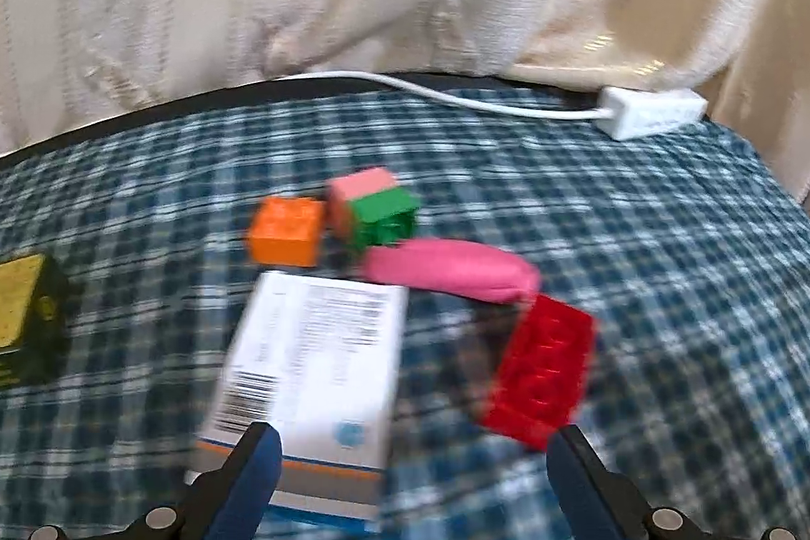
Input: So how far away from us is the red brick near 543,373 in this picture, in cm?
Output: 16.9 cm
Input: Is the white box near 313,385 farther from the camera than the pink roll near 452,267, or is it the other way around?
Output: The pink roll
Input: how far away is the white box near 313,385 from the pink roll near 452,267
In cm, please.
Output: 8.0 cm
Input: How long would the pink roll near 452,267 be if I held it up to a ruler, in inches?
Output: 3.2 in
